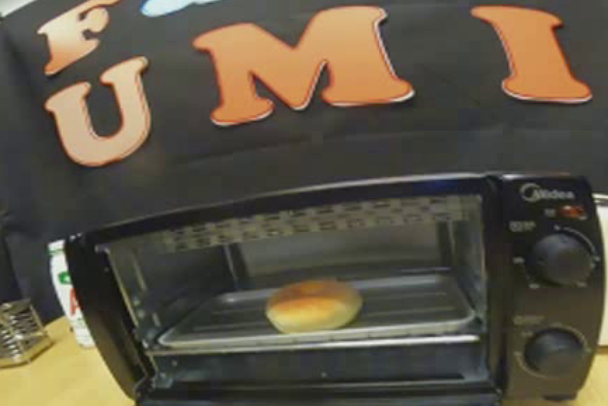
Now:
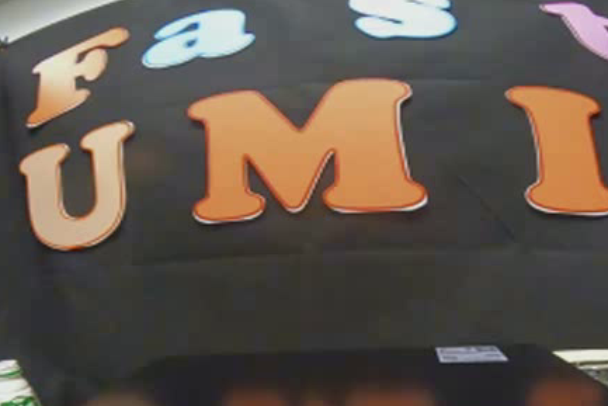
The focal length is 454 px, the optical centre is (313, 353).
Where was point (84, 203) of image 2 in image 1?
[112, 124]
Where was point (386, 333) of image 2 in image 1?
hidden
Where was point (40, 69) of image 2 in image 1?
[44, 30]
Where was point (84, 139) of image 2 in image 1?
[103, 76]
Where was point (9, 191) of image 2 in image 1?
[38, 126]
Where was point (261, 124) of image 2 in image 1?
[259, 46]
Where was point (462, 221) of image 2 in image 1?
[448, 108]
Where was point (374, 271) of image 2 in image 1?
[375, 154]
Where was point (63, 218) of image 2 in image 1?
[94, 139]
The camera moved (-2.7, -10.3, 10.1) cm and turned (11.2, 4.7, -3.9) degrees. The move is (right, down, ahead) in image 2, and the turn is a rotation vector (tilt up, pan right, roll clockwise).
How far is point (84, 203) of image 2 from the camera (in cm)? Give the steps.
In image 1: (112, 124)
Lens distortion: too large to triangulate
Depth ≈ 75.9 cm
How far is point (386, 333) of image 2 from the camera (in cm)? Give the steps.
In image 1: hidden, so can't triangulate
Depth ≈ 73.9 cm
